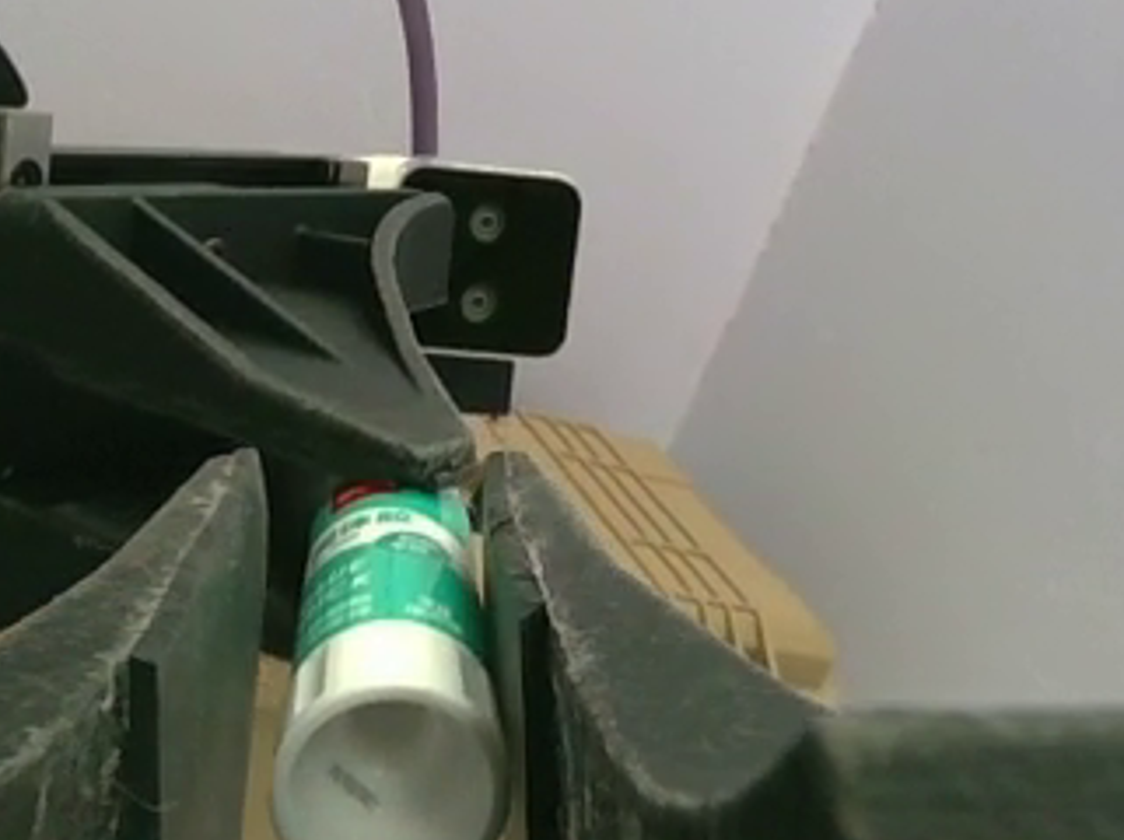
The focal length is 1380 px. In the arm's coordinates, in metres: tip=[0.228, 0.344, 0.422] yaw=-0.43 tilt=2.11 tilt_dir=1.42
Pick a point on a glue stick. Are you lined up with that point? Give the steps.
Glue stick: at (393, 754)
Spot straight below the gripper: (362, 503)
Offset right in the image ≈ 0.006 m
Offset up in the image ≈ -0.041 m
Image right, in the arm's axes = (cos(yaw), sin(yaw)) = (cos(-0.43), sin(-0.43)) = (0.909, -0.417)
Image up, in the arm's axes = (-sin(yaw), cos(yaw)) = (0.417, 0.909)
Move = offset right × image right + offset up × image up = 0.006 × (0.909, -0.417) + (-0.041) × (0.417, 0.909) = (-0.012, -0.040) m
Target = tip + move = (0.228, 0.344) + (-0.012, -0.040) = (0.216, 0.304) m
Distance to move = √((-0.012)² + (-0.040)²) = 0.042 m
Lined up (within 0.02 m)? 0.042 ≥ 0.02, so no
